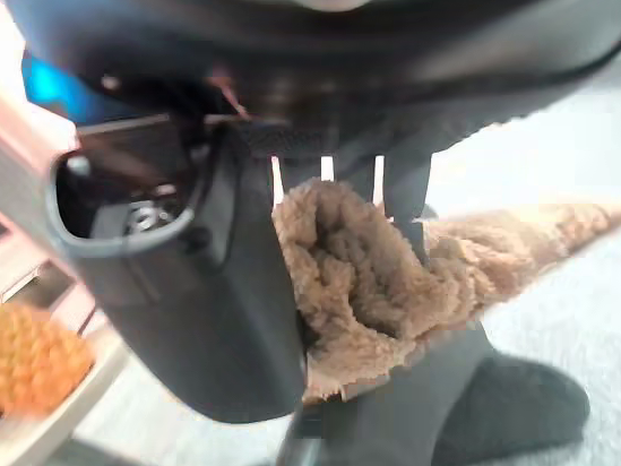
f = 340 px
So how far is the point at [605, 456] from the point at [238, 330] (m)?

0.430 m.

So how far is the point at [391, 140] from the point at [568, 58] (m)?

0.033 m.

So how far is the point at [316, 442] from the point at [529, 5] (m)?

0.169 m.

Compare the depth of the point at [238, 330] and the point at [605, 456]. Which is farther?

The point at [605, 456].

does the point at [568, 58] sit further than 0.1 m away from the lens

No.

